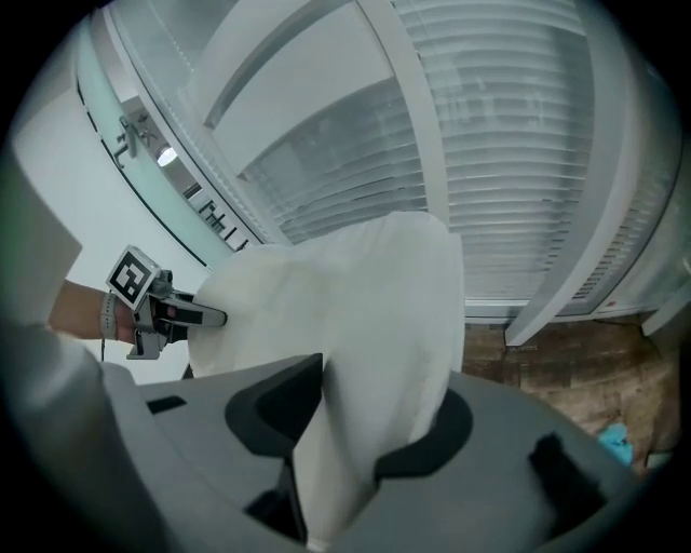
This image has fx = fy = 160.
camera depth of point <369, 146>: 22 centimetres
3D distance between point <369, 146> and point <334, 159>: 7 centimetres
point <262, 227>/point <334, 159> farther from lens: Point <262, 227>
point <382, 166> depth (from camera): 24 centimetres
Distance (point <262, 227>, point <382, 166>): 35 centimetres
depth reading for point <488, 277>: 33 centimetres
